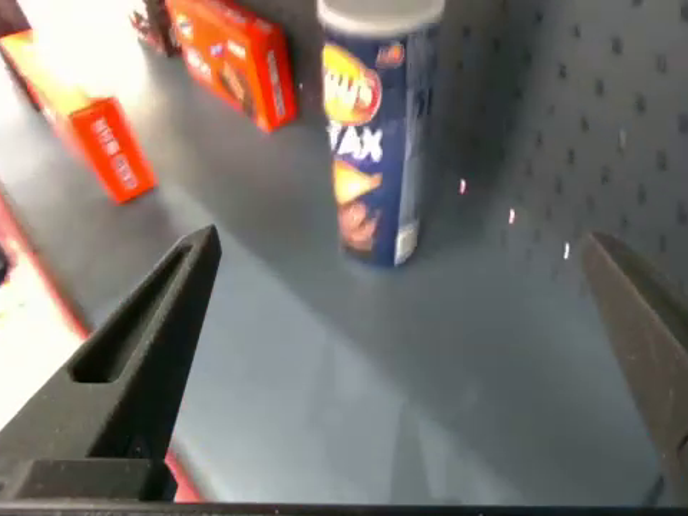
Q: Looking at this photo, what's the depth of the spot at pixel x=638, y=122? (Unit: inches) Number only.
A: 10.0
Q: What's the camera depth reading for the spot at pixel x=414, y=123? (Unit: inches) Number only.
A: 11.2
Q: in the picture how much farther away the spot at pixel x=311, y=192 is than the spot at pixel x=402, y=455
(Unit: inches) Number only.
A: 6.3
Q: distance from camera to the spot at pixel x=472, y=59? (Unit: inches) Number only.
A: 12.4
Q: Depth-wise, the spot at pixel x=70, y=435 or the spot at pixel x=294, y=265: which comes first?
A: spot at pixel x=70, y=435
